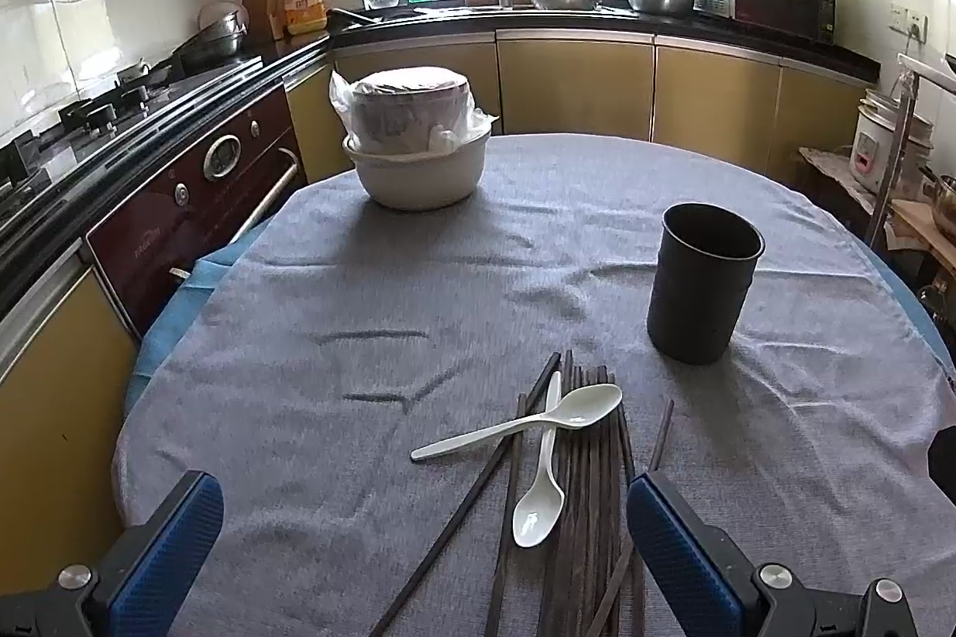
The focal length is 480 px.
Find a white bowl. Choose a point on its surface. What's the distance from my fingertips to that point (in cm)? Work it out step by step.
Where the fingertips would meet: at (421, 462), depth ≈ 13.1 cm
White bowl: at (411, 183), depth ≈ 51.8 cm
Ahead = object depth - fingertip depth = 51.8 - 13.1 = 38.7 cm
Right of the fingertips ≈ -1.1 cm
Down from the fingertips ≈ -21.0 cm
Total distance = √(ahead² + right² + down²) = √(38.7² + (-1.1)² + (-21.0)²) = 44.0 cm
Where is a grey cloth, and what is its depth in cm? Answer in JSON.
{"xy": [368, 333], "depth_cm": 40.3}
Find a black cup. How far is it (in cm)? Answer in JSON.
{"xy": [717, 242], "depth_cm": 31.6}
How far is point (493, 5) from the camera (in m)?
1.312
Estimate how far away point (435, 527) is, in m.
0.269
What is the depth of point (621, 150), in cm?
65.4
